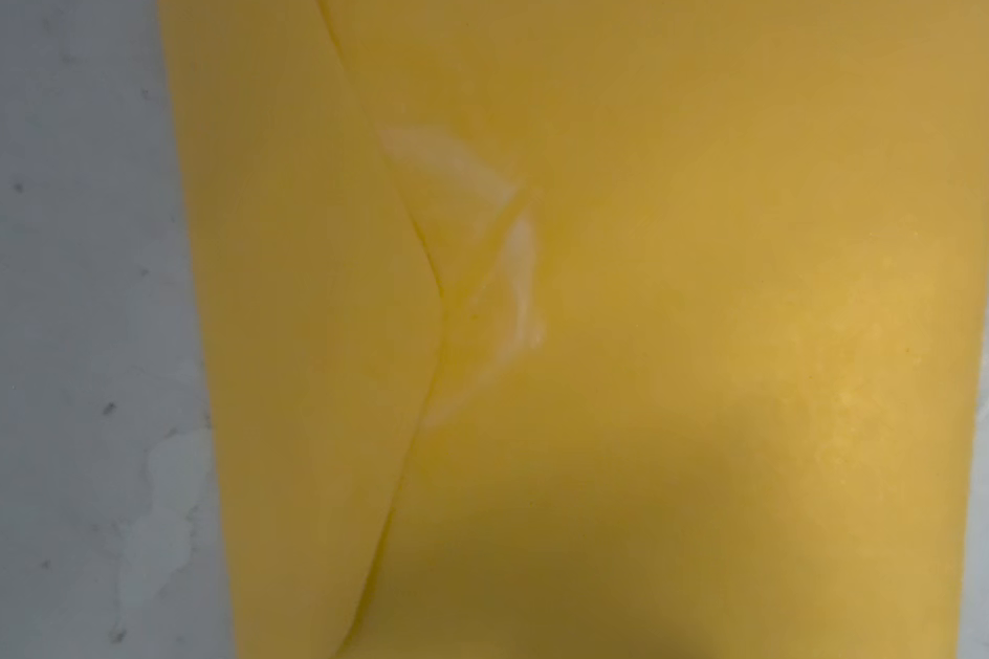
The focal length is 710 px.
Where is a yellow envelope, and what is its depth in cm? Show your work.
Pixel: (587, 99)
Edge pixels: (200, 318), (988, 240)
Apparent span = √((988 − 200)² + (318 − 240)²) = 792 px
True span ≈ 11.0 cm
Depth = focal length × true span / apparent span = 710 × 11.0 / 792 = 9.9 cm
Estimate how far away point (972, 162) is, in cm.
9.1
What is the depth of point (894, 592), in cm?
10.2
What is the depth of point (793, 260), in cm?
9.5
